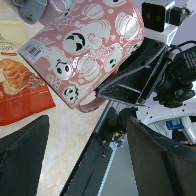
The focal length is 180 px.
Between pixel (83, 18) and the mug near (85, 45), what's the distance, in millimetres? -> 25 millimetres or so.
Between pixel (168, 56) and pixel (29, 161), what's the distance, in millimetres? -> 238 millimetres or so.
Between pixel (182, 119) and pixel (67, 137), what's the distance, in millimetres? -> 851 millimetres or so.
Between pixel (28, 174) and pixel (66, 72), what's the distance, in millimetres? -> 88 millimetres or so.
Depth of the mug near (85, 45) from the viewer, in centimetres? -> Close to 15.6 centimetres.
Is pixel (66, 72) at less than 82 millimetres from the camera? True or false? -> False.
